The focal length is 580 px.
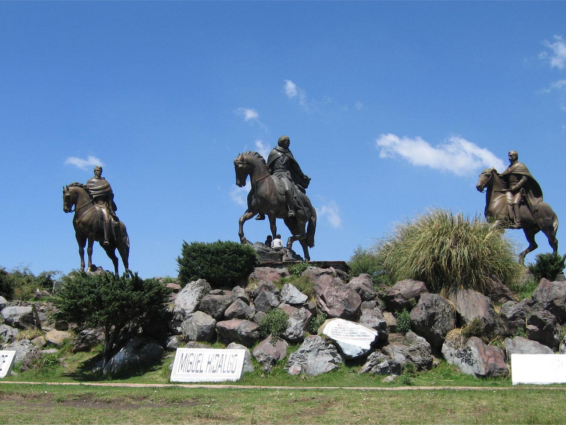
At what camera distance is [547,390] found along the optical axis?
11420mm

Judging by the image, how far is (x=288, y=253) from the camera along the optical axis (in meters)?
19.4

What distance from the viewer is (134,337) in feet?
51.5

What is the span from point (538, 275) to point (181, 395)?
1238cm

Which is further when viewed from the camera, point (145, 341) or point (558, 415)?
point (145, 341)

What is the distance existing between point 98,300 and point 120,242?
663cm

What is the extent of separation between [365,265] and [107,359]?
851cm

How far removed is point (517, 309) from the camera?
598 inches

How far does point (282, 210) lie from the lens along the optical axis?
65.3ft

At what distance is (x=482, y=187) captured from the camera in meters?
19.1

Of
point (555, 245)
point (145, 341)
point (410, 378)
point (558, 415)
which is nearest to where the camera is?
point (558, 415)

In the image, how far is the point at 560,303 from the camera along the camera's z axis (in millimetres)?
15408

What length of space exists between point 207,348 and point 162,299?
90.4 inches

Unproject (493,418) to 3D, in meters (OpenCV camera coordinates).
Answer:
(3.36, 3.28, 9.28)

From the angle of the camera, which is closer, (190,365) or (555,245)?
(190,365)

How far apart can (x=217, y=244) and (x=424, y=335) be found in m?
6.52

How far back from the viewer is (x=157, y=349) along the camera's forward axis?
15218 millimetres

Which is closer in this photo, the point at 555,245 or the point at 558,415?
the point at 558,415

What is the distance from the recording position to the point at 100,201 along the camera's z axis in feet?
67.0

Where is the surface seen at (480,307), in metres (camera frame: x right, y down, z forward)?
(5.08, 2.46, 15.01)

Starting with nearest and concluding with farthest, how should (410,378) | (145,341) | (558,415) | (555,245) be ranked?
(558,415) < (410,378) < (145,341) < (555,245)

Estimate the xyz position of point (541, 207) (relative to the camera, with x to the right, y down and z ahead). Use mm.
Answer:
(8249, -165, 18548)

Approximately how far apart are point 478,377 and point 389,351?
213 cm
